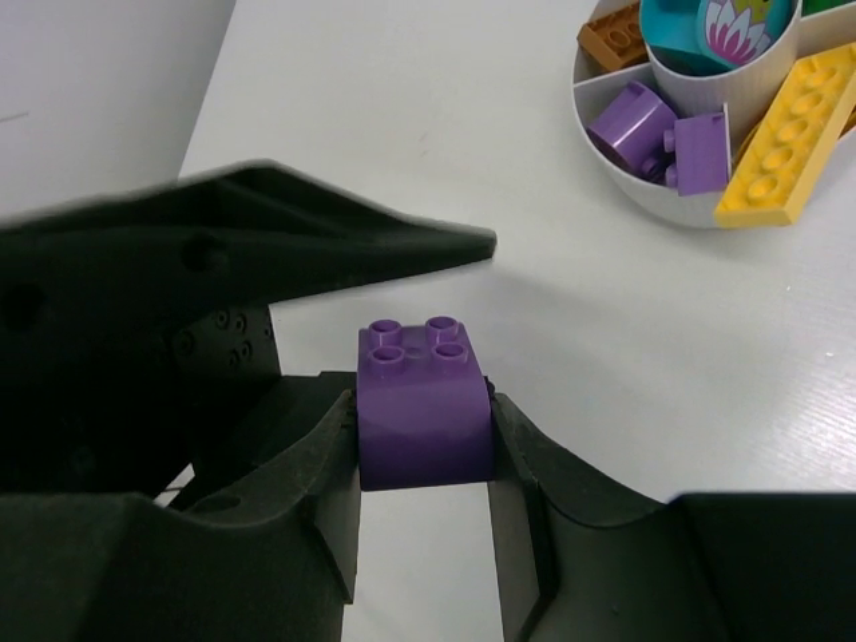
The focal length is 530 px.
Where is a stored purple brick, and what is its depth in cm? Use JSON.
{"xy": [423, 401], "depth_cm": 12.6}
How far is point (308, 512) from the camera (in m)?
0.07
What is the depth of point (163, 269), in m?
0.11
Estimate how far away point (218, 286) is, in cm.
11.7
